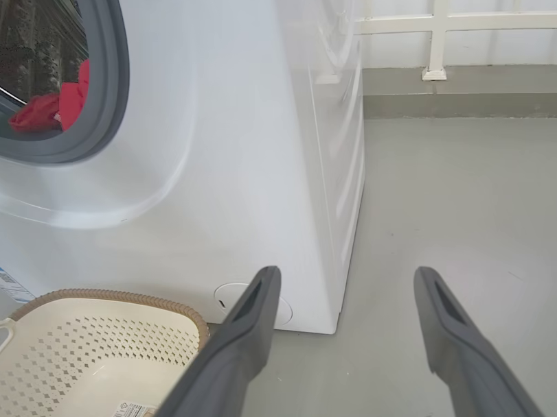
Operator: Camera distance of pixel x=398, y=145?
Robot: approx. 89.8 centimetres
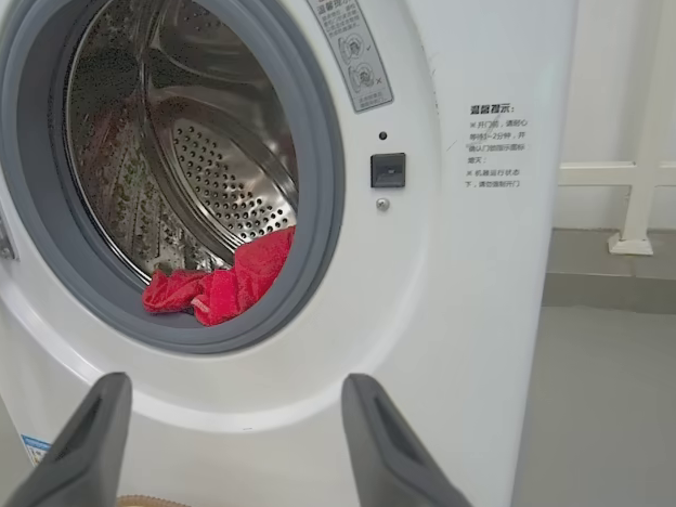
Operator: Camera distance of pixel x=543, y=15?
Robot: approx. 30.3 centimetres
